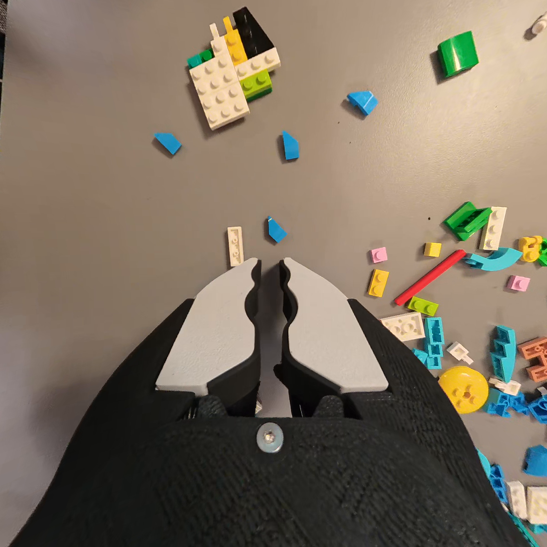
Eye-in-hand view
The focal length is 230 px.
Estimate the true distance between the surface at (389, 235) and the surface at (275, 71). (in cm) -> around 11.5 cm
Which is the closer of the two, the surface at (461, 75) or the surface at (149, 473)? -> the surface at (149, 473)
Camera distance of the surface at (275, 71)? (in cm) -> around 13.3 cm
